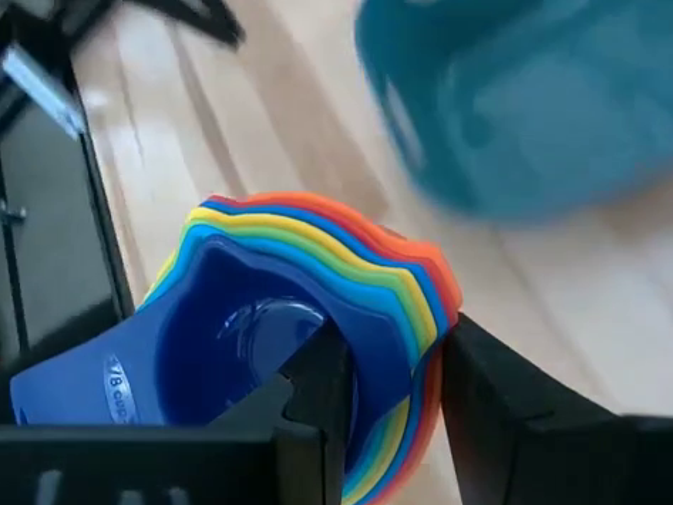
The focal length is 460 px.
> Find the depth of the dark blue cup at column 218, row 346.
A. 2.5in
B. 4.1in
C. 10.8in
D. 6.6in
B.
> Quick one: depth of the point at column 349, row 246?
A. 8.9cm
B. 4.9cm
A.
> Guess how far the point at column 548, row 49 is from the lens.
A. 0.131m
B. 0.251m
B.
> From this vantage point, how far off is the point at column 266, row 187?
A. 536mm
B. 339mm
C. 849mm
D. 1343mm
B.
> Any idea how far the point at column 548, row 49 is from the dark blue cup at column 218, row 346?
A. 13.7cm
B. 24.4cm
B.
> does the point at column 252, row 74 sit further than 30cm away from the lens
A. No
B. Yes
B.
